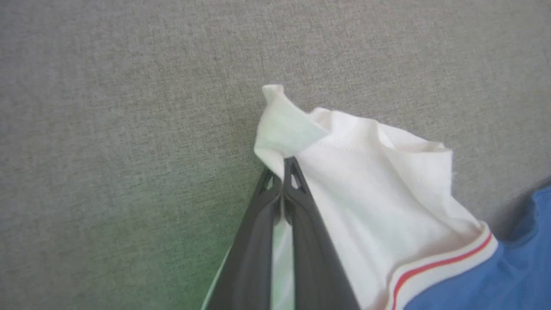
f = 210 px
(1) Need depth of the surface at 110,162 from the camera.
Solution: 8.6 centimeters.
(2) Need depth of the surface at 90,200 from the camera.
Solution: 8.4 centimeters.
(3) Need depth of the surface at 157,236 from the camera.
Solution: 8.7 centimeters.
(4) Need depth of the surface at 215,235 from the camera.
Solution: 9.1 centimeters.
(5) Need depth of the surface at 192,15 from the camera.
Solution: 9.6 centimeters.
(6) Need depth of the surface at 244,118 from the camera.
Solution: 9.5 centimeters.
